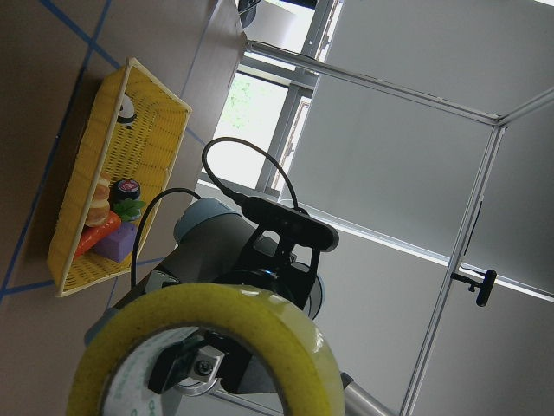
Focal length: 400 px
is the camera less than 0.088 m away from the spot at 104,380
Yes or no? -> No
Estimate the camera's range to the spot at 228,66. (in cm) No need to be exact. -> Depth: 131 cm.
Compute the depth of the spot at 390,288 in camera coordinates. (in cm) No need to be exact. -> That's 252 cm.
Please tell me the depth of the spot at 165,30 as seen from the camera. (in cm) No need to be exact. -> Approximately 82 cm.
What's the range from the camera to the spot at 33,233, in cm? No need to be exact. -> I'd say 63 cm.
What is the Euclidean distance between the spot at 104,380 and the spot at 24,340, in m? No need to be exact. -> They're about 0.66 m apart.
